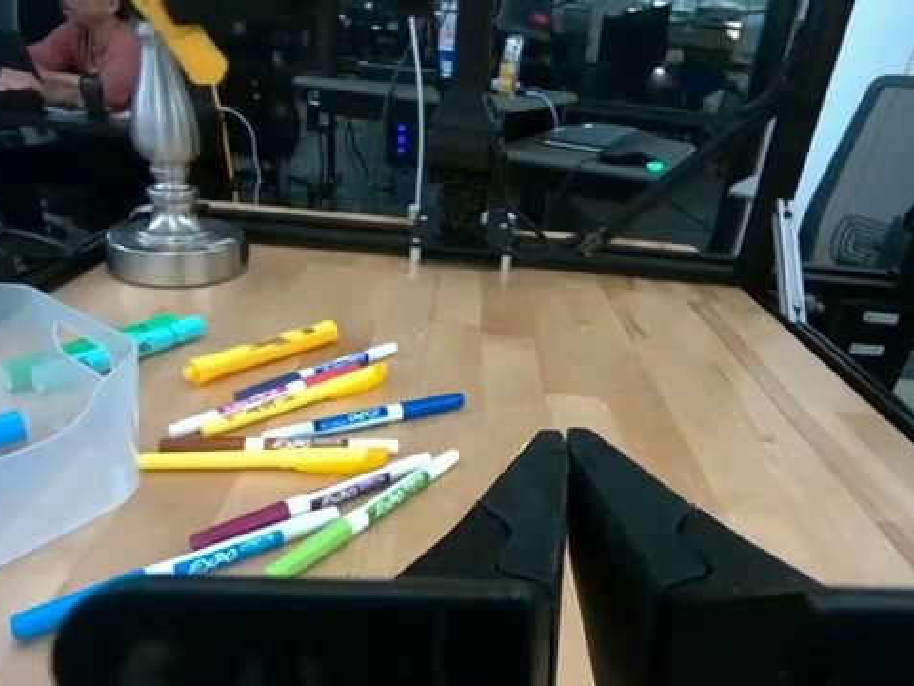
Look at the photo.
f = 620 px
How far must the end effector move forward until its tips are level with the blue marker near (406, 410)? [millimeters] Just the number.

285

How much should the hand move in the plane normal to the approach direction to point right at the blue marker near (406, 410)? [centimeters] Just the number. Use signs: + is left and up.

[7.2, -12.8]

